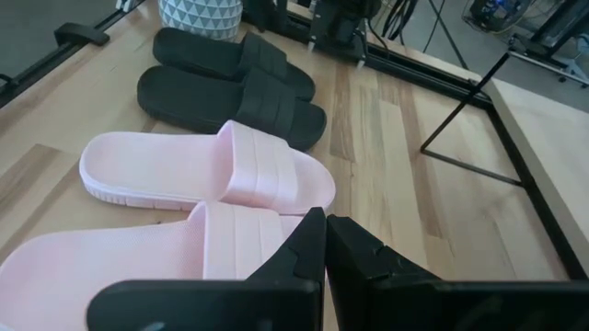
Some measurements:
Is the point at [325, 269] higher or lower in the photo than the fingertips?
lower
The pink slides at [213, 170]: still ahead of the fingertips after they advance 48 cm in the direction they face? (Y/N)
N
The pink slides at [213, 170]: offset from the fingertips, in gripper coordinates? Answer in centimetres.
left by 9.7 cm, down by 5.6 cm, forward by 19.2 cm
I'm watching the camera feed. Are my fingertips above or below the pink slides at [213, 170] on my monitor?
below
